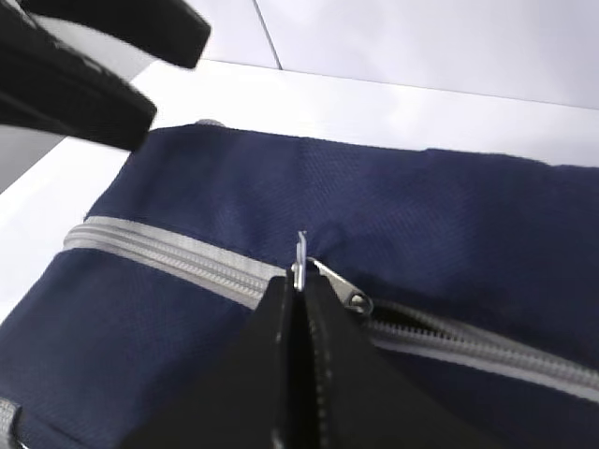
(1) Range to the spot at x=252, y=354, in m? A rough figure will do.
Solution: 0.08 metres
(2) From the camera's point of view, is the spot at x=286, y=358 more than 0.06 metres away? Write 1 for yes and 0 for no.
Solution: 1
(3) Please tell me the depth of the spot at x=527, y=102 as seen from the camera. (Unit: m) A rough figure will do.
Solution: 0.43 metres
